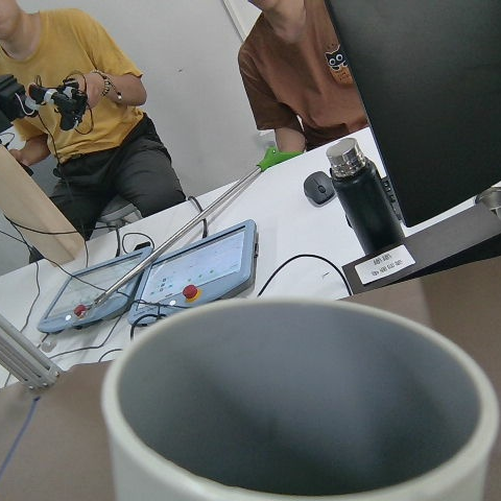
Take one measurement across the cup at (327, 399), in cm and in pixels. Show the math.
Physical size: about 8.3 cm
Edges: (102, 399), (496, 399)
Size in the image = 496 - 102 = 394 px
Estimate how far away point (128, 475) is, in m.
0.09
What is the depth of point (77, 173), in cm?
178.5
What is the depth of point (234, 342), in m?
0.14
